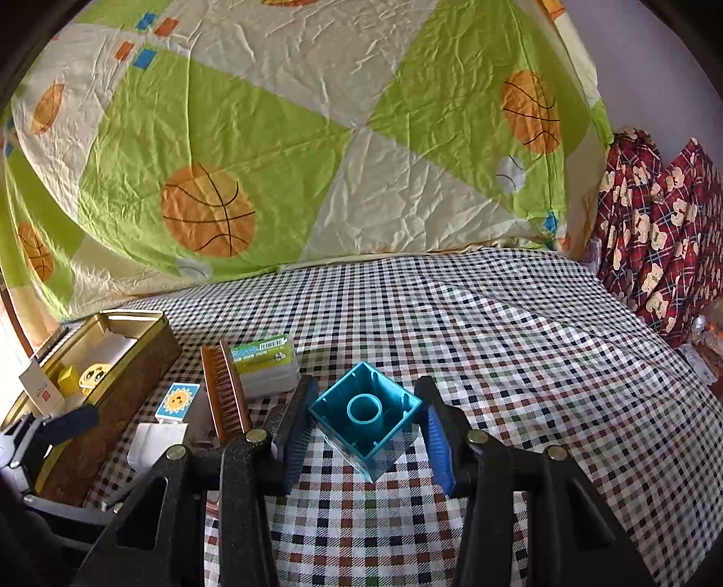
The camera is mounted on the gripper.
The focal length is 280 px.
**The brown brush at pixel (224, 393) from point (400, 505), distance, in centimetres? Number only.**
13.9

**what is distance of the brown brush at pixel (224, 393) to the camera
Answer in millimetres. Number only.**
175

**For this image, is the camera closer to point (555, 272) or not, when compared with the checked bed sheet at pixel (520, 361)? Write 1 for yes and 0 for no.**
0

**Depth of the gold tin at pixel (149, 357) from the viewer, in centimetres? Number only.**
21.8

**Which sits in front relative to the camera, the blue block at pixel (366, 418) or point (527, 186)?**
blue block at pixel (366, 418)

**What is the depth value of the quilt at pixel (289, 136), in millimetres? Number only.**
310

